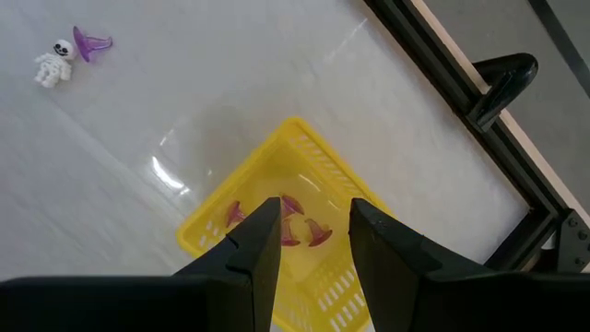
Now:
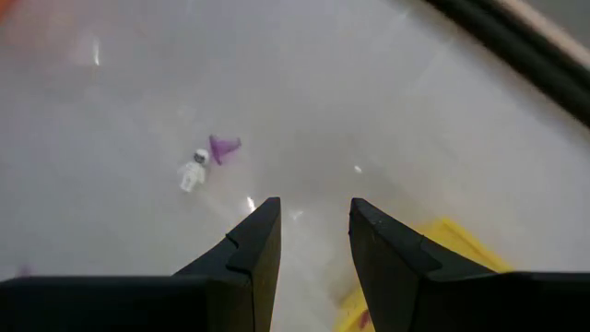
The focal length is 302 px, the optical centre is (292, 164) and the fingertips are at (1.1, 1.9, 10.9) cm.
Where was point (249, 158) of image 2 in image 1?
[121, 60]
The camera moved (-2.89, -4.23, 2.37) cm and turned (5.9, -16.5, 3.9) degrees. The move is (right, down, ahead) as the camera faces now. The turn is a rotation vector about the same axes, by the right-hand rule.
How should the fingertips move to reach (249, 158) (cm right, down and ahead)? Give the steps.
Same point in image 1: (121, 60)
Lens distortion: small
With the camera's turn undone = (121, 60) rotated by (-5.9, 16.5, -3.9) degrees = (220, 110)
Shift in y = 110 − 158 = -48 px
Pixels from centre = 110 − 164 = -54 px
Depth = (focal length × move down − pixels from centre × move ahead) ÷ shift = (302 × (-4.23) − (-54) × 2.37) ÷ (-48) = (-1277.46 − (-127.98)) ÷ (-48) = -1149.48 ÷ (-48) = 23.9 cm
Right of the camera = (x − centre x) × depth ÷ focal length = (249 − 292) × 23.9 ÷ 302 = -3.4 cm
Down from the camera = (y − centre y) × depth ÷ focal length = (158 − 164) × 23.9 ÷ 302 = -0.5 cm
From the fingertips = (right, down, depth) − fingertips = (-3.4, -0.5, 23.9) − (1.1, 1.9, 10.9) = (-4.5, -2.4, 13.0) cm
Between the fingers? no
